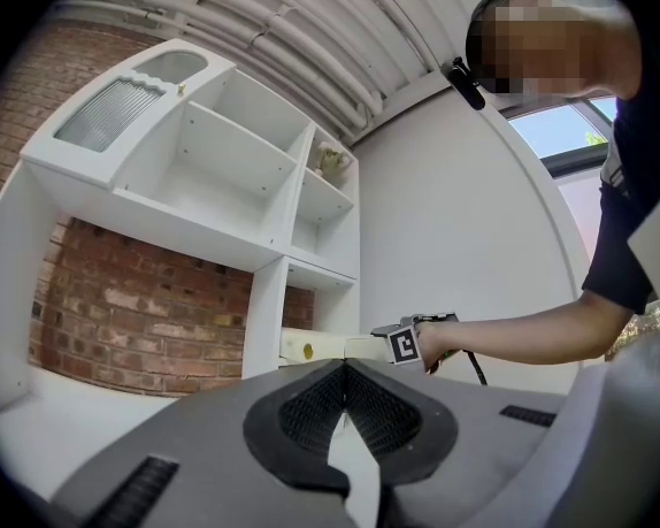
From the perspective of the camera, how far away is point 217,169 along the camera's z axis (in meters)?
0.555

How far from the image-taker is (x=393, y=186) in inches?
42.23

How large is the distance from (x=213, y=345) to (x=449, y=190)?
1275mm

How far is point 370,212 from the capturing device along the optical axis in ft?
3.801

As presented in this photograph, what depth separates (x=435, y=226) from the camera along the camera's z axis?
79.1 centimetres

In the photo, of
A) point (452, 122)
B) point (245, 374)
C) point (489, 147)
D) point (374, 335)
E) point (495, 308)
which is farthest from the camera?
point (452, 122)

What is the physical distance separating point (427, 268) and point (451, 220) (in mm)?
277

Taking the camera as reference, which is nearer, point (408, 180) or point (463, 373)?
point (463, 373)

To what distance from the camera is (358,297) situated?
1.995 feet

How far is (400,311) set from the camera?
0.804m

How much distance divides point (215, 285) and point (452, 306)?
95.0cm

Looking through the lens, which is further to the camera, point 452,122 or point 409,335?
point 452,122

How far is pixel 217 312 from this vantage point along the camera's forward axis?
56.0 centimetres

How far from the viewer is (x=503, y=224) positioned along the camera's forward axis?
0.545 m

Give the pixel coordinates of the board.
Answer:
(320, 346)

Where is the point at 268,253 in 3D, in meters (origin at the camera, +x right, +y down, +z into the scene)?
(-0.159, -0.027, 0.440)

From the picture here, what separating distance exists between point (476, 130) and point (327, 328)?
1.407 m

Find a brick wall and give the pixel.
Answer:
(123,308)

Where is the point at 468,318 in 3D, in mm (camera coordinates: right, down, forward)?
(566, 223, 570)

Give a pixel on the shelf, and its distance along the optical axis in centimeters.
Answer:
[262,186], 65.2 centimeters
